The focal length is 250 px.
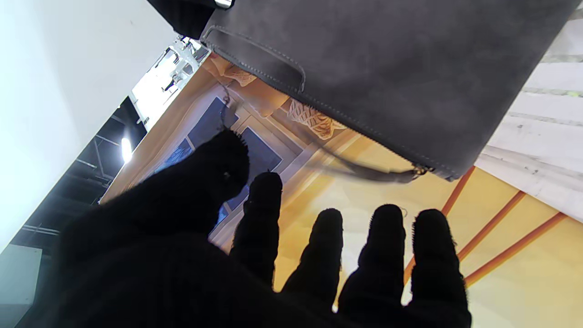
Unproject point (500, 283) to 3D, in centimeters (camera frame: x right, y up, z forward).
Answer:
(34.4, -19.1, 40.0)

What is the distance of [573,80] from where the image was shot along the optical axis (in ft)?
0.733

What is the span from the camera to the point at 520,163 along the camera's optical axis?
15.51 inches

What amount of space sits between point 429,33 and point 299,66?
0.095 m

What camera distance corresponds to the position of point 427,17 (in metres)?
0.173

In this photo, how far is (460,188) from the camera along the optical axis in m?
0.500

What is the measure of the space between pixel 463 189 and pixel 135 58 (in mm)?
1317

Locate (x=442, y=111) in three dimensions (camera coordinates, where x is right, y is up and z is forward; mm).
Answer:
(102, 37, 166)

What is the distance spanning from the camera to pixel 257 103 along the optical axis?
2.940 feet

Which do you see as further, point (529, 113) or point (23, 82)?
point (23, 82)

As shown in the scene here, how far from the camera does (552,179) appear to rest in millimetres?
366

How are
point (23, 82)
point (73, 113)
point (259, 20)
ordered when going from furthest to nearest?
point (73, 113)
point (23, 82)
point (259, 20)

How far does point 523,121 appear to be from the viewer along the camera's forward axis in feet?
1.026

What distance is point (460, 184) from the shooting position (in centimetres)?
50.5

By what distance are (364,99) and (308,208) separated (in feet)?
1.453

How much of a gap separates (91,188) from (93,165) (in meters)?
0.386

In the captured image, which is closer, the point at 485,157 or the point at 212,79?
the point at 485,157
